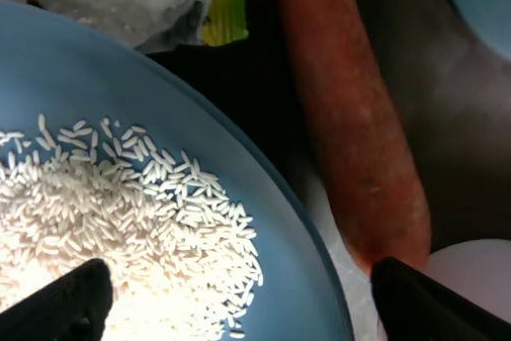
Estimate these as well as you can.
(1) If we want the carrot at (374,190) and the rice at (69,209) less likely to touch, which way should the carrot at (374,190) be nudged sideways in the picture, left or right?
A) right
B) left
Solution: A
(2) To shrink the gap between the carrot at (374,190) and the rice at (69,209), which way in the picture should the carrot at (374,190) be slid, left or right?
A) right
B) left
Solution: B
